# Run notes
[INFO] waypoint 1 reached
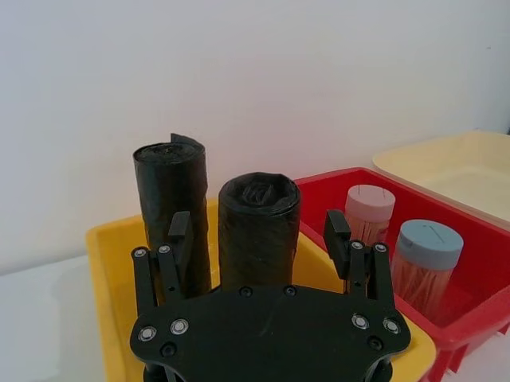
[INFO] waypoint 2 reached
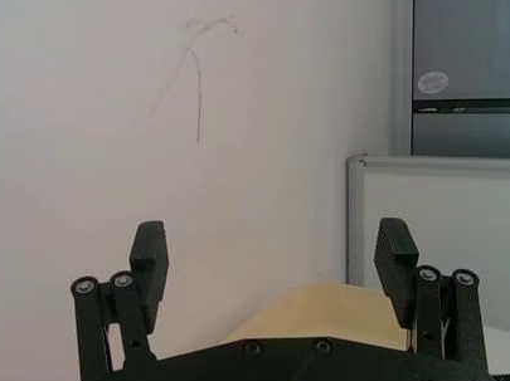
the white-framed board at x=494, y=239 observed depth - 83.7 centimetres
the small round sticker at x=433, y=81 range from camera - 107.9 centimetres
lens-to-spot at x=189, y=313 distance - 60.4 centimetres
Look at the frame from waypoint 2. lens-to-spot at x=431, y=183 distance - 87.5 centimetres
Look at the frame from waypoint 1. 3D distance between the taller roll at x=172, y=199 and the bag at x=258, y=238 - 7.9 centimetres
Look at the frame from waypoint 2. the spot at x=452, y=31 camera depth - 104.4 centimetres
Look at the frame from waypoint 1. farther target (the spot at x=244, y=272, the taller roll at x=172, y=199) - the taller roll at x=172, y=199
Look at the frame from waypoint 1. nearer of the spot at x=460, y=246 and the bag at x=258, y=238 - the bag at x=258, y=238
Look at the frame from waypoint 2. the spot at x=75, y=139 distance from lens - 45.1 centimetres
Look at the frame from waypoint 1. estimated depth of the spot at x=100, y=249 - 27.4 centimetres
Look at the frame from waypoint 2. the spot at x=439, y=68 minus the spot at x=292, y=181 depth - 28.3 centimetres
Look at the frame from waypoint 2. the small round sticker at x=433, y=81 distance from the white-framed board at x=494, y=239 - 40.5 centimetres
